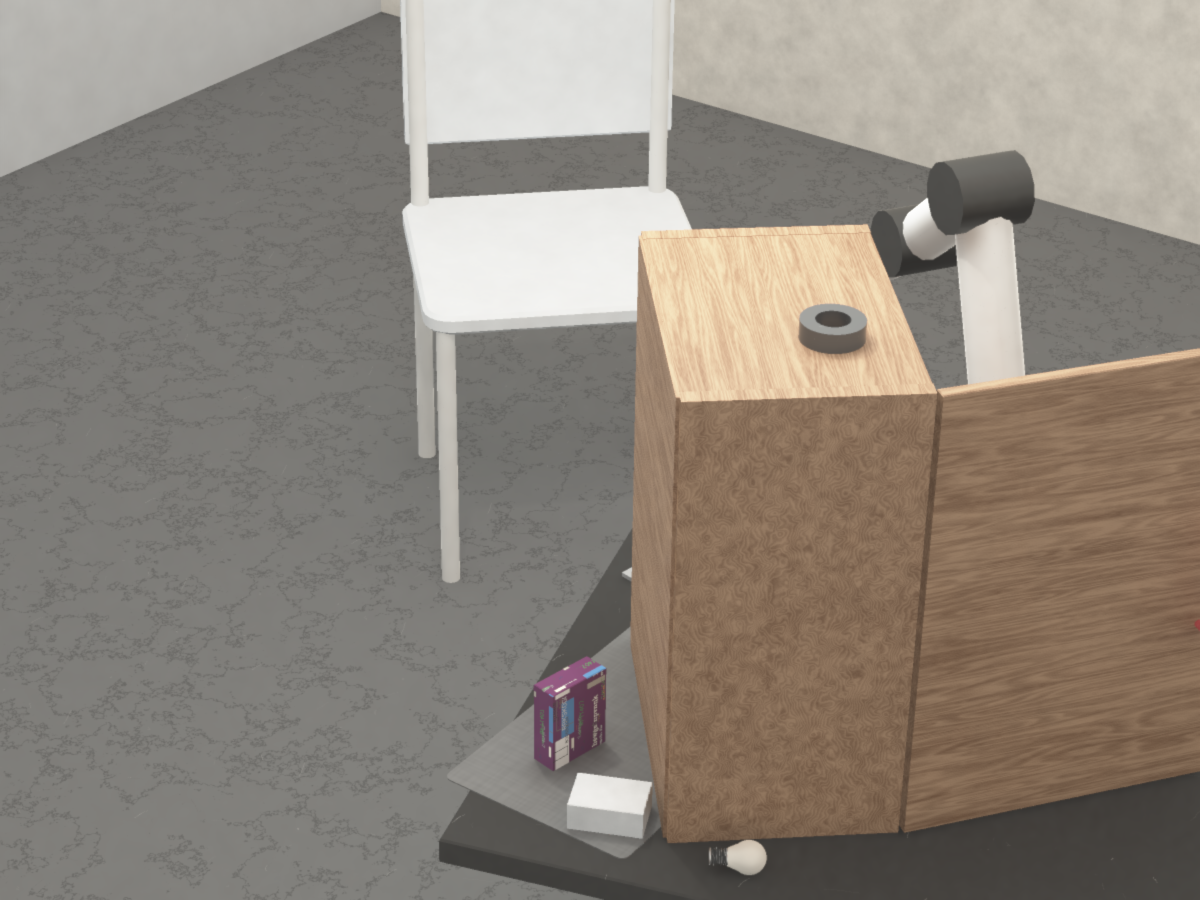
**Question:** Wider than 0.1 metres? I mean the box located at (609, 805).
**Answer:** no

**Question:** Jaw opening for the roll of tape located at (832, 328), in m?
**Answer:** about 0.06 metres

